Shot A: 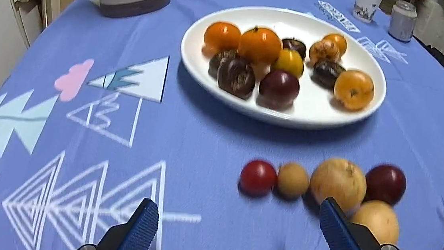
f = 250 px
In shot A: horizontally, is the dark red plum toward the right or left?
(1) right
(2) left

1

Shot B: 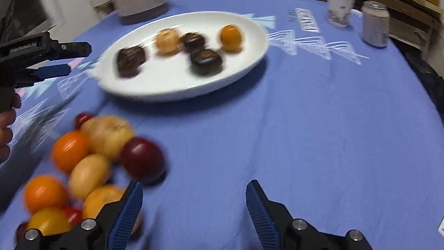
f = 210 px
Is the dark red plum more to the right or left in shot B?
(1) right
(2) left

2

